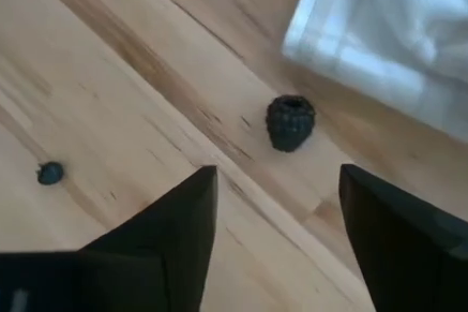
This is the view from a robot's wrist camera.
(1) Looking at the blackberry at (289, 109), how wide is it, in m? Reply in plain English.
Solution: The physical width of the blackberry at (289, 109) comes out to 0.021 metres.
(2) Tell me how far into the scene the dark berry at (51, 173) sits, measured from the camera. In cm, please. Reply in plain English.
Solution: The range from the camera to the dark berry at (51, 173) is 21.5 centimetres.
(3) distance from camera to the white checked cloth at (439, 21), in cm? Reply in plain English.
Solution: In camera coordinates, the white checked cloth at (439, 21) has a depth of 13.0 centimetres.
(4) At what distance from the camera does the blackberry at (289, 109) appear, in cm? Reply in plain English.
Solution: Seen from the camera, the blackberry at (289, 109) lies at a depth of 15.4 centimetres.
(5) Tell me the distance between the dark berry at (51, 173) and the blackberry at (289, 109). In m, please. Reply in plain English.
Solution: The blackberry at (289, 109) lies at a distance from the dark berry at (51, 173) of about 0.158 metres.
